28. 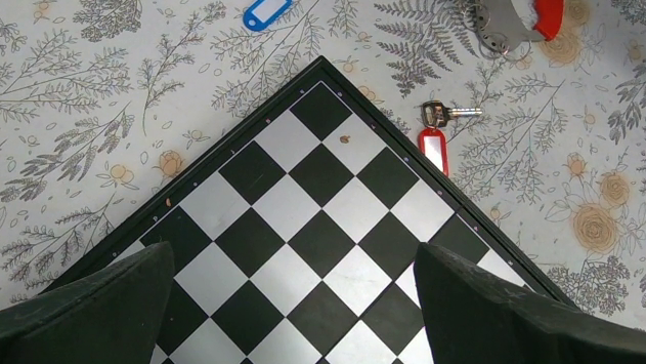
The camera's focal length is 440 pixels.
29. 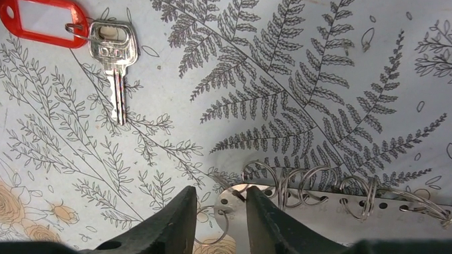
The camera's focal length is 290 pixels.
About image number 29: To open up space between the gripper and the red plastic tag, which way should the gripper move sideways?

right

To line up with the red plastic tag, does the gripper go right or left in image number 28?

right

